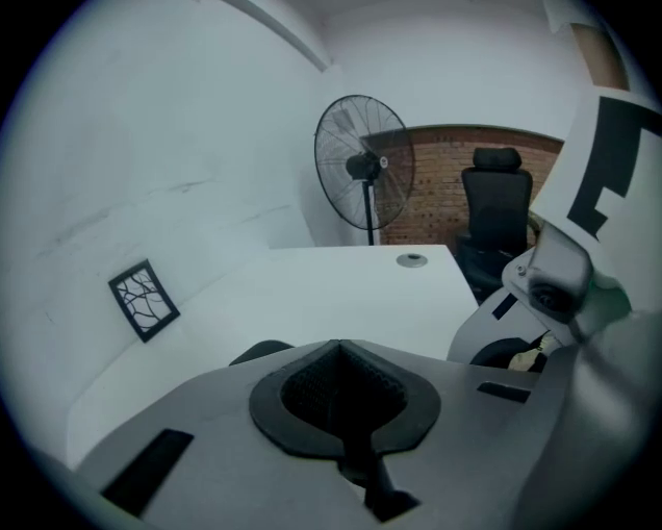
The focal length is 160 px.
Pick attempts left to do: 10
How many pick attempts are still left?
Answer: There are 10 pick attempts left.
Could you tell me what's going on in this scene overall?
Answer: The view looks over a black and grey gripper toward a white tabletop with a small dark-framed panel of branching lines at its left. Beyond it are a large standing fan, a black office chair and a patch of brickwork in a pale-walled room.
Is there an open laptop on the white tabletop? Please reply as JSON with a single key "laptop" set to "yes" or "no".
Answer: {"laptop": "no"}
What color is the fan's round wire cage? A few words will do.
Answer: Black or dark
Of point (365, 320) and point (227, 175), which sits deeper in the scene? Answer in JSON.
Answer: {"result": "point (227, 175)"}
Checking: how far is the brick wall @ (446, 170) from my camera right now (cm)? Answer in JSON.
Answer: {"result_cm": 114.9}
